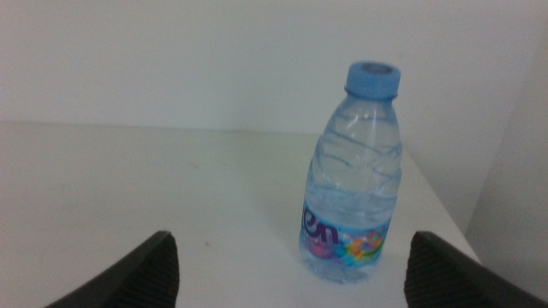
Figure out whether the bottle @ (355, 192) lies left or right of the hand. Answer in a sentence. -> I'm going with right.
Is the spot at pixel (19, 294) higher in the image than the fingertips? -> No.
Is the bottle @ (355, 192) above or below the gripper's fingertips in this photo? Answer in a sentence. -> The bottle @ (355, 192) appears above the gripper's fingertips in the photo.
